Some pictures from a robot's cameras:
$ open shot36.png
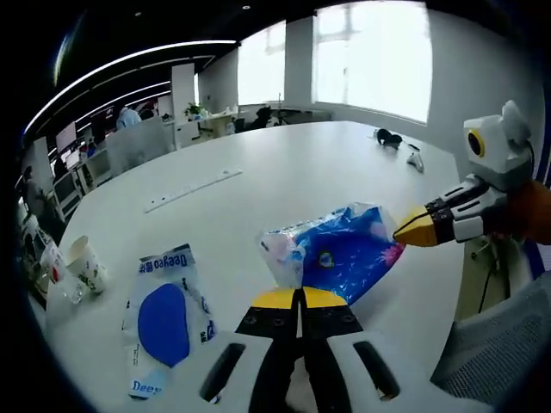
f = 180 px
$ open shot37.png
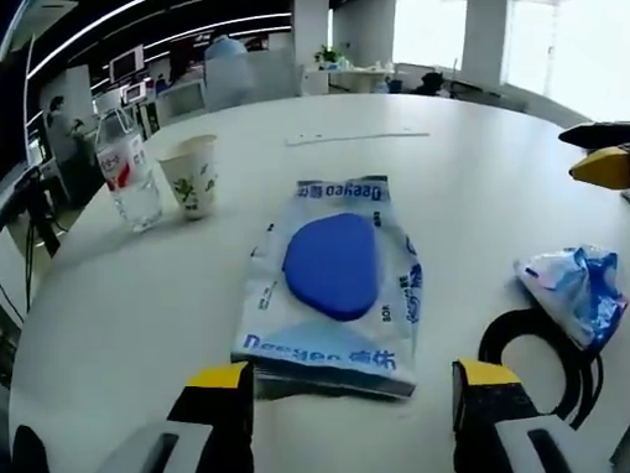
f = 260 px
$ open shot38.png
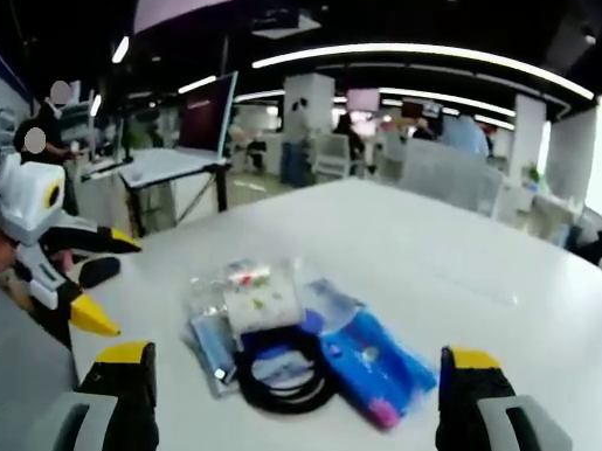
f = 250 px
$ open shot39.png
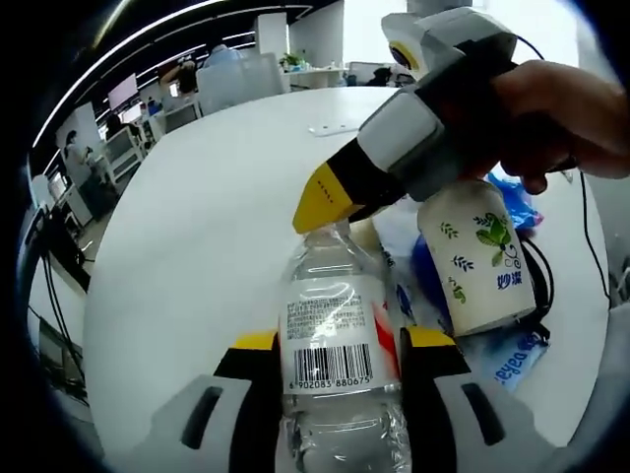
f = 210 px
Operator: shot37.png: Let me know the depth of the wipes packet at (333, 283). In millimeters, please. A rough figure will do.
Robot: 185 mm
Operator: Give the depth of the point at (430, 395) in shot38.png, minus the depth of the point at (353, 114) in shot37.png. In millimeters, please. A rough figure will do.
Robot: -431 mm
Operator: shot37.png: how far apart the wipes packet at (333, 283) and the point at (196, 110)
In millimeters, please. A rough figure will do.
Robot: 2222 mm
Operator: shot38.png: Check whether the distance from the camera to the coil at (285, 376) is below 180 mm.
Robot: no
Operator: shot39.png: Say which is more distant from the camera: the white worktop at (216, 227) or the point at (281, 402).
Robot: the white worktop at (216, 227)
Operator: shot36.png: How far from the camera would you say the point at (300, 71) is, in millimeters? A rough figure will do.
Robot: 2283 mm
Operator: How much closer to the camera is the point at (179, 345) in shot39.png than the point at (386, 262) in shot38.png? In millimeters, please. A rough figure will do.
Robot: 359 mm
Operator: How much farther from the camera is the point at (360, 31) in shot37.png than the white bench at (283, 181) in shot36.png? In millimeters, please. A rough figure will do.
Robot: 3714 mm
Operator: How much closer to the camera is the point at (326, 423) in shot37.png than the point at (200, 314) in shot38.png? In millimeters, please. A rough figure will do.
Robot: 187 mm
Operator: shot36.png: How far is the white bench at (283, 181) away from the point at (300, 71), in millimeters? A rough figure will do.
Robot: 2842 mm
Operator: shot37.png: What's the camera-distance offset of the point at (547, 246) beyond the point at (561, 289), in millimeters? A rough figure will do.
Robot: 83 mm
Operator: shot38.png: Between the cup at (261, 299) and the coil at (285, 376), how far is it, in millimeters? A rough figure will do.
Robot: 90 mm
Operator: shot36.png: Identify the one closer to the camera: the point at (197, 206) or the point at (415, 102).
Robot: the point at (197, 206)
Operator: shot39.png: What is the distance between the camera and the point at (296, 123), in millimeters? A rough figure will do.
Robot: 383 mm
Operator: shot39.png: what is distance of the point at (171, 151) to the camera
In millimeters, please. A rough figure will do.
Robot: 376 mm
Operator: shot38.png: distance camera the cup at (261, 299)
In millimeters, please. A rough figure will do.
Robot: 257 mm
